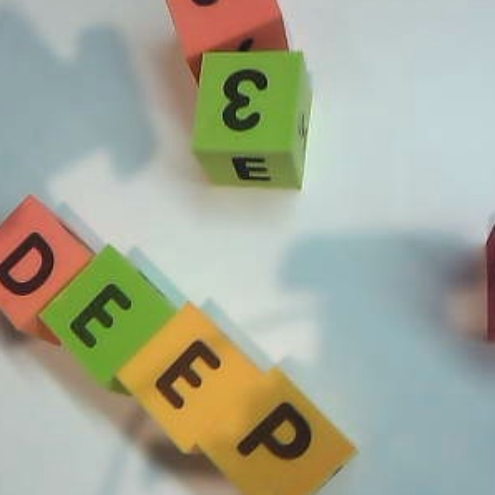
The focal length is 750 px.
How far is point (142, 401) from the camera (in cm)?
35.1
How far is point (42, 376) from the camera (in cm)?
42.1
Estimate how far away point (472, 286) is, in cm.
36.8
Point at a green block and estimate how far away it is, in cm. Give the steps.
Location: (254, 93)
Edges: (249, 184), (254, 52)
Apparent size = √((254 - 249)² + (184 - 52)²) = 132 px
True size ≈ 6.6 cm
Depth = focal length × true size / apparent size = 750 × 6.6 / 132 = 37.5 cm
